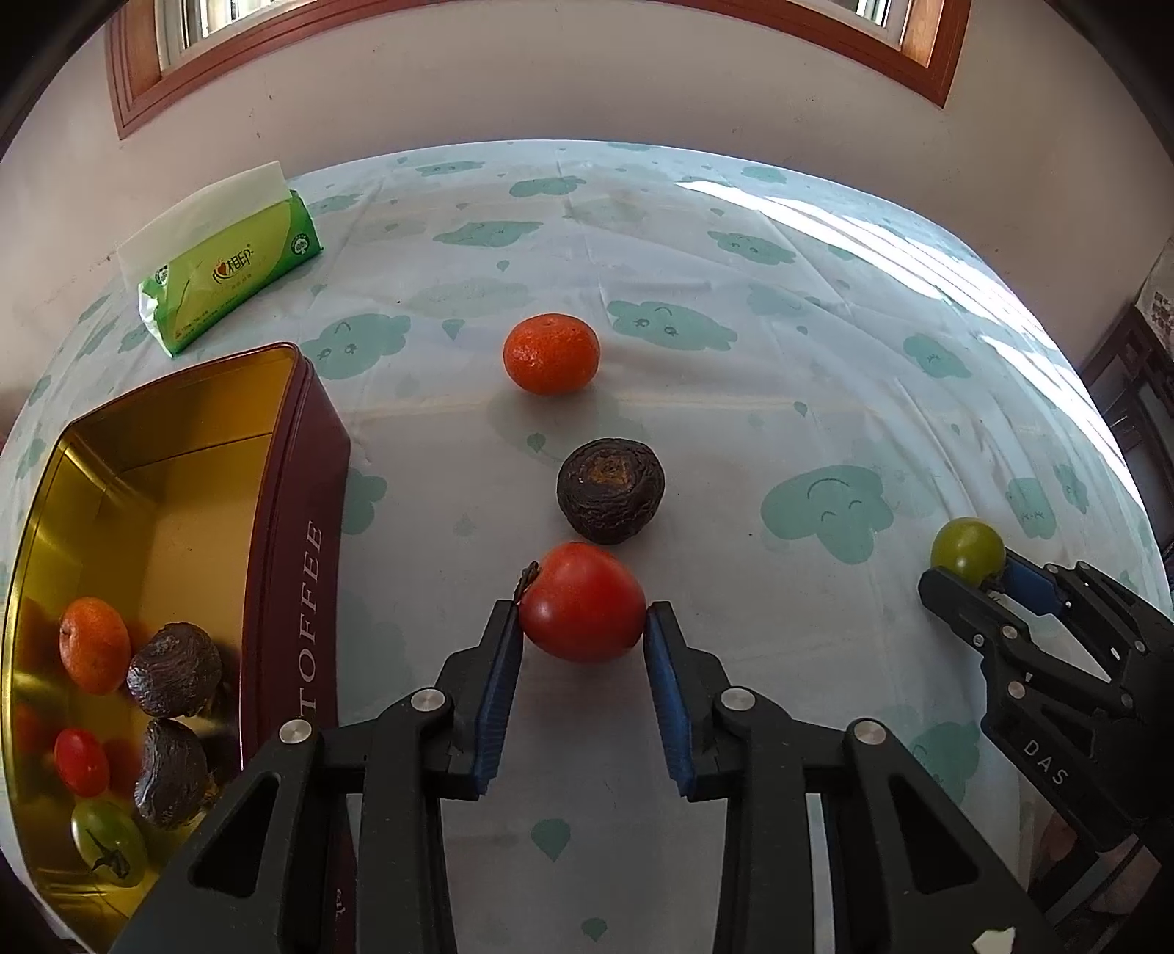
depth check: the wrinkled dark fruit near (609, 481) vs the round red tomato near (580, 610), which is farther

That's the wrinkled dark fruit.

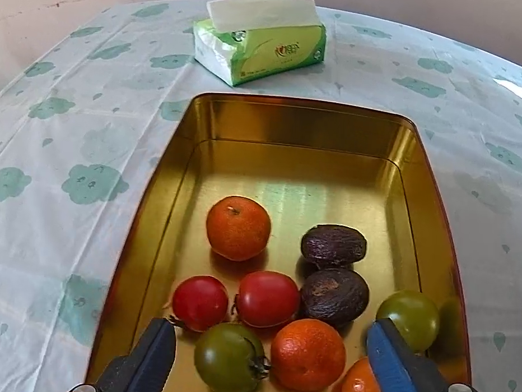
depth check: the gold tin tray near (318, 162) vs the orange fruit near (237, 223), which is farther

That's the gold tin tray.

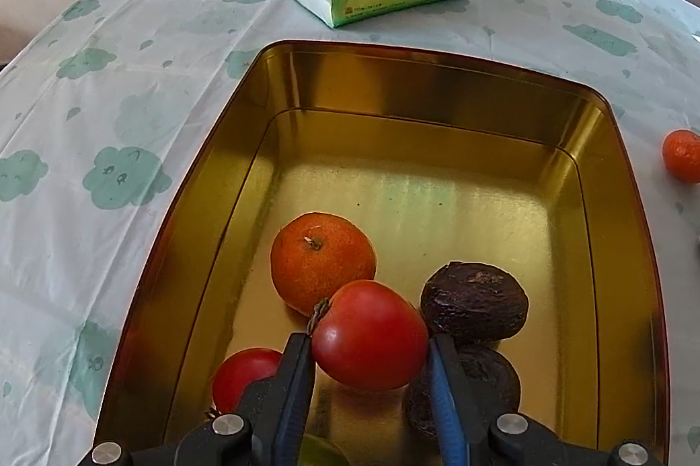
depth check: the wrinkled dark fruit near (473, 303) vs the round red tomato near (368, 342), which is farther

That's the wrinkled dark fruit.

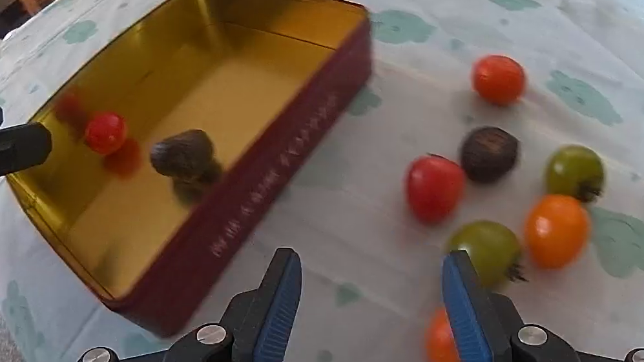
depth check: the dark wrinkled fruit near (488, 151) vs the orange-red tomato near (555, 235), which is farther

That's the dark wrinkled fruit.

